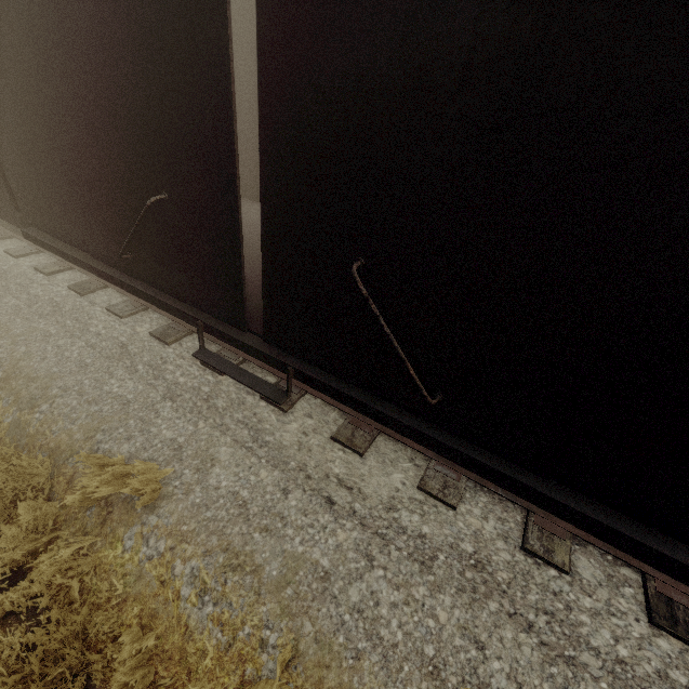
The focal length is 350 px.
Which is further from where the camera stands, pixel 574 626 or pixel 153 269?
pixel 153 269

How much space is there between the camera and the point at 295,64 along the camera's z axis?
1.87m

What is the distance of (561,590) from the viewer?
2912 mm

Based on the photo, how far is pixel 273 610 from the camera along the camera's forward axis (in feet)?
8.98

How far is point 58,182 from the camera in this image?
3686mm

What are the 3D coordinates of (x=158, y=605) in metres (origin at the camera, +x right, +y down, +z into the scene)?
(-1.56, 2.19, 2.91)

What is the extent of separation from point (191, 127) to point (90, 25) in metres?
1.06

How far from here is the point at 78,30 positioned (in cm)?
254

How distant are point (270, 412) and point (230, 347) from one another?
1.29 metres

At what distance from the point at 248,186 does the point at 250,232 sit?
1.86 m

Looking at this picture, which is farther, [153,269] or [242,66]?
[242,66]

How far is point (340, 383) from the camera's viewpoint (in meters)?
2.79

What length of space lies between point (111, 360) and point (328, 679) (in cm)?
434

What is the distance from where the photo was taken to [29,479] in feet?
11.1

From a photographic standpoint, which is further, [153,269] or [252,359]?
[252,359]

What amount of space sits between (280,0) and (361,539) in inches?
152

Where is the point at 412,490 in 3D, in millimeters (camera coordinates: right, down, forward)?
(685, 1471, 3488)

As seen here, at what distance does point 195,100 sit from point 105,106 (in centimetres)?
106

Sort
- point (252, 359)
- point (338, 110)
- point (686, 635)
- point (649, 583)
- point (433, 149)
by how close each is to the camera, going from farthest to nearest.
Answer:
point (252, 359), point (649, 583), point (686, 635), point (338, 110), point (433, 149)

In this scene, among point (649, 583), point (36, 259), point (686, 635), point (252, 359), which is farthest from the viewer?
point (36, 259)

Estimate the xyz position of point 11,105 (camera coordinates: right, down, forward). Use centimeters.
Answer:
(-336, -241, 348)

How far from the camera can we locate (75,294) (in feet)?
18.4

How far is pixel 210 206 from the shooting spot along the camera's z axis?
8.77 feet
